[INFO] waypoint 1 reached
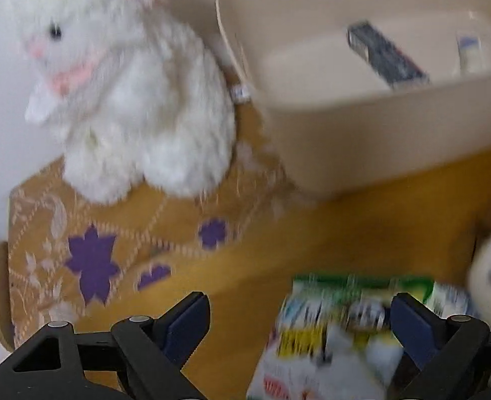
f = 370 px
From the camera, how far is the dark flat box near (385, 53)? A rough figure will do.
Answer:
342 mm
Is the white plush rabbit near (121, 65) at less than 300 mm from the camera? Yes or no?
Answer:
yes
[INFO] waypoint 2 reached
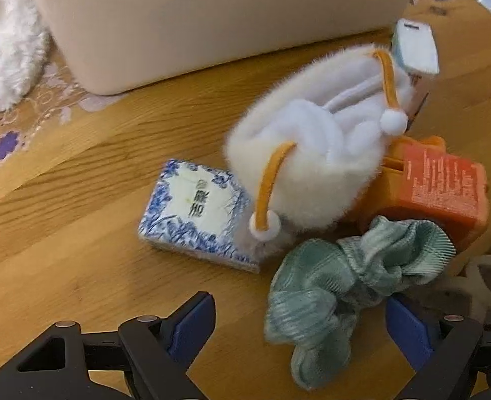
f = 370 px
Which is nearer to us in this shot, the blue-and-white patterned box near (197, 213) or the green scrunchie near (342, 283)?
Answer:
the green scrunchie
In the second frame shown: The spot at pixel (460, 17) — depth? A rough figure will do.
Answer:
327 mm
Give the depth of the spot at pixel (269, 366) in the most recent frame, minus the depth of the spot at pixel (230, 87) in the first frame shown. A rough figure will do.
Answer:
-189 mm
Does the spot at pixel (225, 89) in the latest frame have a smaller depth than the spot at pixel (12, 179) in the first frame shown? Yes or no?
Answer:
yes
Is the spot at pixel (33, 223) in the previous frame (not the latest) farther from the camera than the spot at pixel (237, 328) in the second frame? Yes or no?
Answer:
yes
